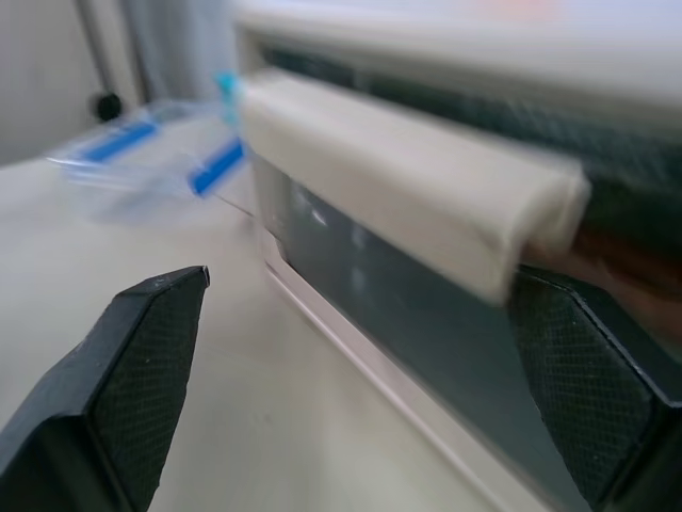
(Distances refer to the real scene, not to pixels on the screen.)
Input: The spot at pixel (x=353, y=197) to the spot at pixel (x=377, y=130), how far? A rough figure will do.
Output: Approx. 0.02 m.
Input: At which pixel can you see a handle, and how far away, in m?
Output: (x=394, y=181), 0.09 m
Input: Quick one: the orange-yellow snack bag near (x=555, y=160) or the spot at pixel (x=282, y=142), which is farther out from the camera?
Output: I can't answer that: there isn't an orange-yellow snack bag in the photo.
